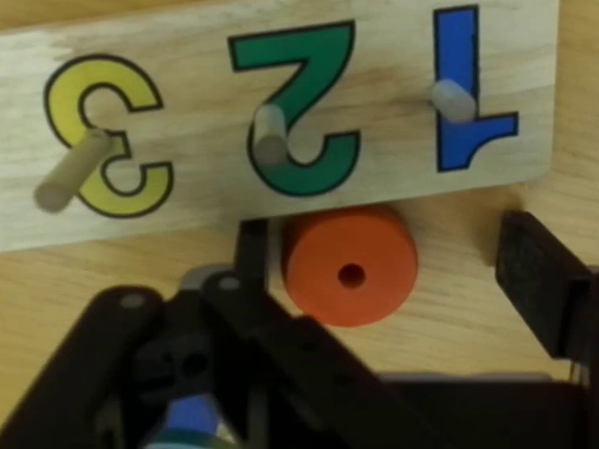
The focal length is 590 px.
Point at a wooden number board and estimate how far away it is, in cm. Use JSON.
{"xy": [200, 110], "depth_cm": 14.1}
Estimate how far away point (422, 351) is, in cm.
18.2
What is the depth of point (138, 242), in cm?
16.6
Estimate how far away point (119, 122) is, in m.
0.142
